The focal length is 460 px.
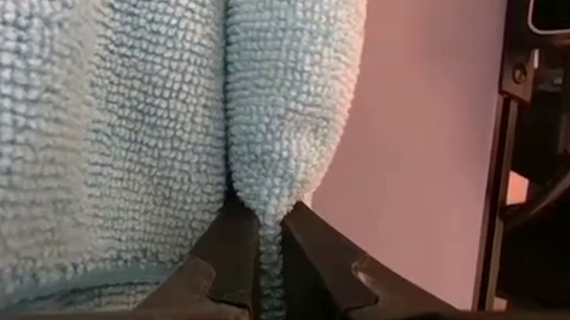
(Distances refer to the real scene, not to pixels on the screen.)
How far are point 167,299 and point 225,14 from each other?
0.070 m

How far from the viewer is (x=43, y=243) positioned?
82 mm

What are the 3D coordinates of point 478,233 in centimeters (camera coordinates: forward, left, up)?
(20.5, -7.9, -3.0)

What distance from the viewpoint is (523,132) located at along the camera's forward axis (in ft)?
0.709

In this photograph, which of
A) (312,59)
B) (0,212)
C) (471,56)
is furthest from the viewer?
(471,56)

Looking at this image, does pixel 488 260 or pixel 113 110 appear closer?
pixel 113 110

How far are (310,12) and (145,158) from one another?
4.9 cm

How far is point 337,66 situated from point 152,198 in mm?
51

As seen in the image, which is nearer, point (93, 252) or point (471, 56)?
point (93, 252)

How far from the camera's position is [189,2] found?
0.099 metres

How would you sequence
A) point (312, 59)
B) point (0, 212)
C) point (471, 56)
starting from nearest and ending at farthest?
1. point (0, 212)
2. point (312, 59)
3. point (471, 56)

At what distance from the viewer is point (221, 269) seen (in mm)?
70

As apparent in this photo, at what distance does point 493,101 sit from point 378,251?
0.302 feet

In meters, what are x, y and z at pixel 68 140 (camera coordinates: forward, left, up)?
(0.084, 0.042, 0.004)

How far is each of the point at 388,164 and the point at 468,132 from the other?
0.052 meters

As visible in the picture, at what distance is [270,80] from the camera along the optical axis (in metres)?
0.103

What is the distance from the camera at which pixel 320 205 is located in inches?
5.55

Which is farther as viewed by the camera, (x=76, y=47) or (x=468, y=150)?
(x=468, y=150)

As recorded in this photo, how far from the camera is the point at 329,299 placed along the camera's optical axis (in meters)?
0.065

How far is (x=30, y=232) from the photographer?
0.261ft

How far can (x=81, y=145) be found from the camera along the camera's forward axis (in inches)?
3.42

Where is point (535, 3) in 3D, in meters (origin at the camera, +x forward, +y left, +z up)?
(0.201, -0.102, 0.065)
